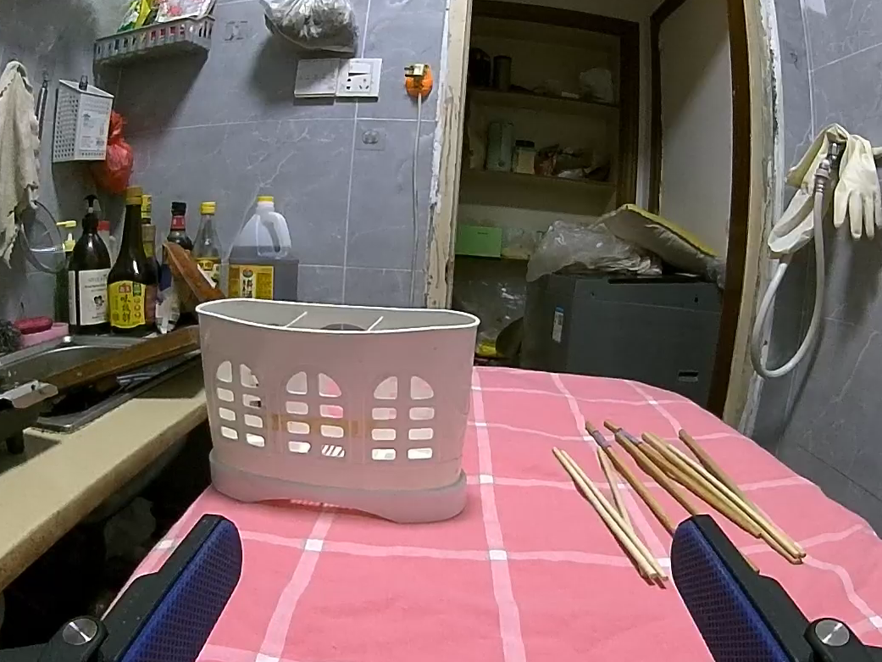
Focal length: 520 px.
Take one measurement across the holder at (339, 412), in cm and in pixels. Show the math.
True size ≈ 14.1 cm
Edge pixels: (326, 505), (338, 304)
Apparent size = sqrt((338 - 326)^2 + (505 - 304)^2) = 201 px
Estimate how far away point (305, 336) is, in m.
0.292
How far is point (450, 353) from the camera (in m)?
0.307
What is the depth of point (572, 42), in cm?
203.8
